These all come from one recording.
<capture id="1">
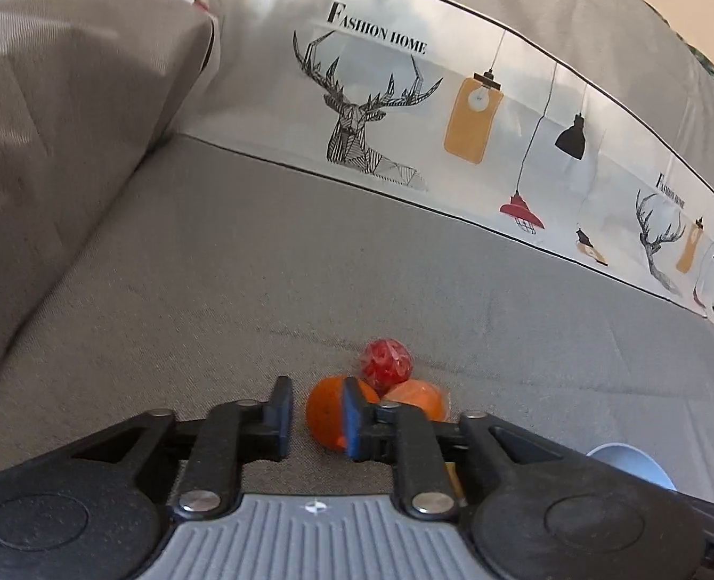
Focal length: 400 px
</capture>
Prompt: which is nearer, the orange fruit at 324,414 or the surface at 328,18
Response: the orange fruit at 324,414

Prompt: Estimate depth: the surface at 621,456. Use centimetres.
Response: 23.9 cm

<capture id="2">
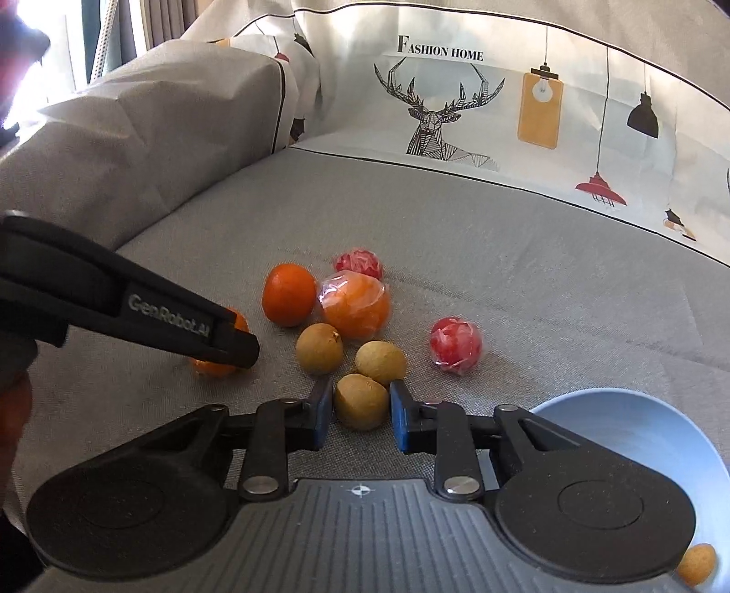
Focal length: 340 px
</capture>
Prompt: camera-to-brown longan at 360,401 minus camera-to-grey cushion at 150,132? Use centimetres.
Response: -7.0 cm

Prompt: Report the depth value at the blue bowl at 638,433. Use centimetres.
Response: 13.4 cm

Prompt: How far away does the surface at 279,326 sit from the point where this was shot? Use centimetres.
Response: 20.6 cm

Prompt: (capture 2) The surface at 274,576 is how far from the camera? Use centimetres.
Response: 3.6 cm

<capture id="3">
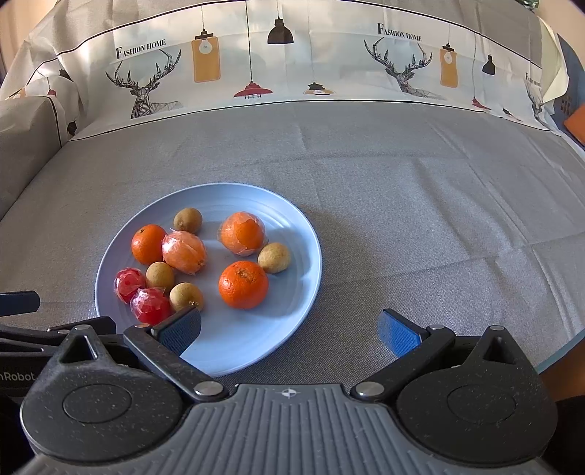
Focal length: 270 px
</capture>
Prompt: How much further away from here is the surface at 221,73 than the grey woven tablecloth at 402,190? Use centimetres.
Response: 19.5 cm

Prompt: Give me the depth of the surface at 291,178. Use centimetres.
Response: 32.2 cm

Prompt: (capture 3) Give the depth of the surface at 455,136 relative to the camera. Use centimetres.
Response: 41.1 cm

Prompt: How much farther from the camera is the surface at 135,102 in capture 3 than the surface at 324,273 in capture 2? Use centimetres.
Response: 23.5 cm

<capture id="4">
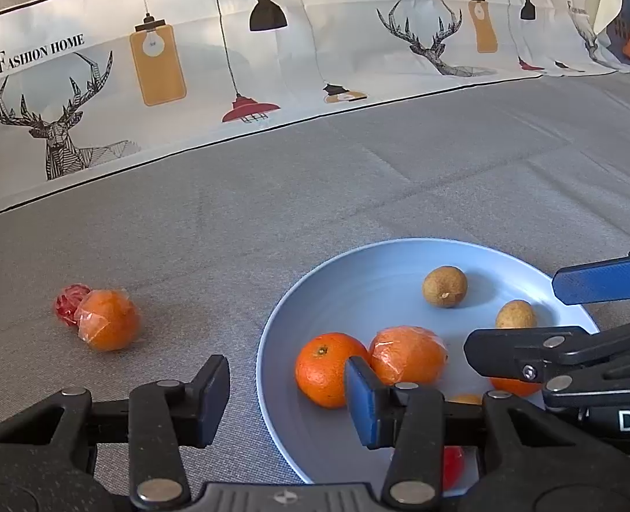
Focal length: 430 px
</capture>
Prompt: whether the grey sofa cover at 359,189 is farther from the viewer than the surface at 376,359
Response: yes

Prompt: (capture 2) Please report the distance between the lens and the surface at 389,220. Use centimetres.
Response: 30.1 cm

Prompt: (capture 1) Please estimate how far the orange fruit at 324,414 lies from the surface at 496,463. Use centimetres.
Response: 12.2 cm

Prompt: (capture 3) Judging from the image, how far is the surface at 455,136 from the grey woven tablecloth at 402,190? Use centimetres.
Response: 24.1 cm

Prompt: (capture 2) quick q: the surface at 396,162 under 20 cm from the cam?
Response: no

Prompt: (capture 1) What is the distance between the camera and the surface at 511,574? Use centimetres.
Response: 4.3 cm

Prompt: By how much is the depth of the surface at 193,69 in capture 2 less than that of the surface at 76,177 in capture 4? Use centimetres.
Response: 15.9 cm

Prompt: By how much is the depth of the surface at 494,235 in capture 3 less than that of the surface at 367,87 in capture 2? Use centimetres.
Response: 18.3 cm

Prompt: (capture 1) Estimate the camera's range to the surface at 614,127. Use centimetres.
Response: 49.5 cm

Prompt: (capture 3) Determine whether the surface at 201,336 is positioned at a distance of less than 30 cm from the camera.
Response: yes

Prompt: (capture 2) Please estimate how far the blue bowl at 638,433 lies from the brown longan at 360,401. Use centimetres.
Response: 15.9 cm

